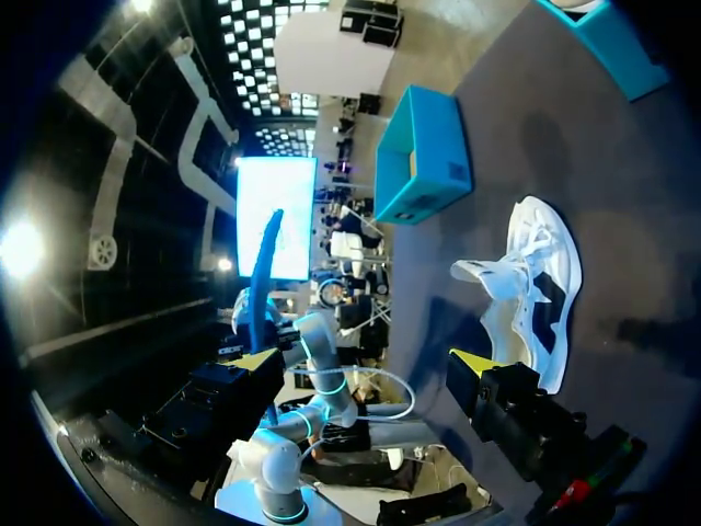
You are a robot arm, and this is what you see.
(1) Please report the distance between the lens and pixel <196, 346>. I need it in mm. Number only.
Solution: 4098
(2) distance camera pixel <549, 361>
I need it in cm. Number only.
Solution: 20.0
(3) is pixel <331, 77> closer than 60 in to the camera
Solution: No.
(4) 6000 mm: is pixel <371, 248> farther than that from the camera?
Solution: No.
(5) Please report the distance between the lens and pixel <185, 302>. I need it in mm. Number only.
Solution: 3839
